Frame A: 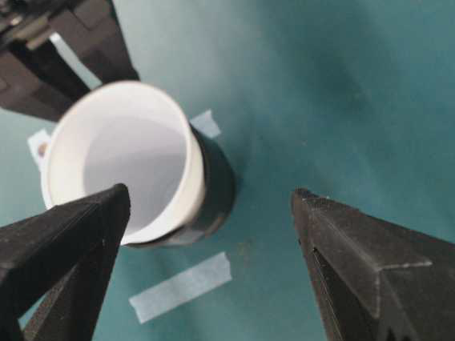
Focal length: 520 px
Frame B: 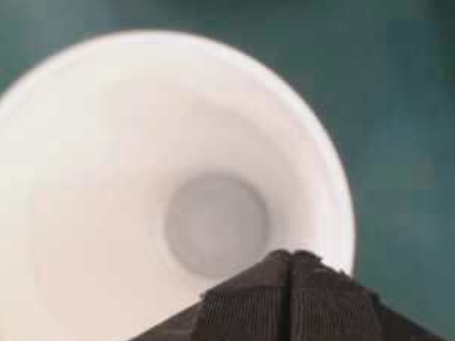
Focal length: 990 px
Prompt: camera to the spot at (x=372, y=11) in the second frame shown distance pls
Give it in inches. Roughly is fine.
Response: About 11 inches

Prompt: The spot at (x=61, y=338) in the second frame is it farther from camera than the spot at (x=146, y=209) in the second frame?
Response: No

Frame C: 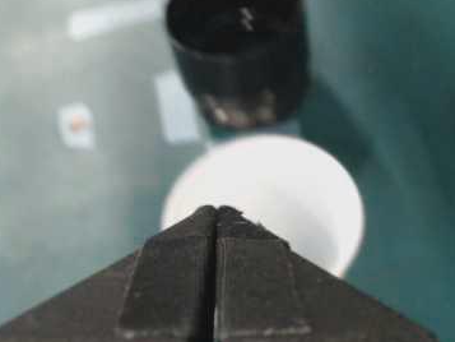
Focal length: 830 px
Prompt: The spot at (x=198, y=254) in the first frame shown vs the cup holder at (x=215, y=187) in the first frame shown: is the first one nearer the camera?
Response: No

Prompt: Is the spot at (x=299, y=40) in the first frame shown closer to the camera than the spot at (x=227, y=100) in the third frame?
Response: Yes

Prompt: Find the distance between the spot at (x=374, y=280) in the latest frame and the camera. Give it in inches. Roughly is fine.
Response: About 15 inches

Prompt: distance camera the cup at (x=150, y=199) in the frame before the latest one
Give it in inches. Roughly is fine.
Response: About 10 inches

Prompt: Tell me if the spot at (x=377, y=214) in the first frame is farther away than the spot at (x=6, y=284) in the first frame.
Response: Yes

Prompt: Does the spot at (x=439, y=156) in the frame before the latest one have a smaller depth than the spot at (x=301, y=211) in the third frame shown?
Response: Yes

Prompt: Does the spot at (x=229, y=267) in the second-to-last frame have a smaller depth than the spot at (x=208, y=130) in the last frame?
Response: Yes

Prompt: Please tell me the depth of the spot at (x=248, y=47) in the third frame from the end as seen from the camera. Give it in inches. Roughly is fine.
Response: About 14 inches

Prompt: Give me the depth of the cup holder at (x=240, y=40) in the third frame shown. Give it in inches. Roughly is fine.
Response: About 18 inches

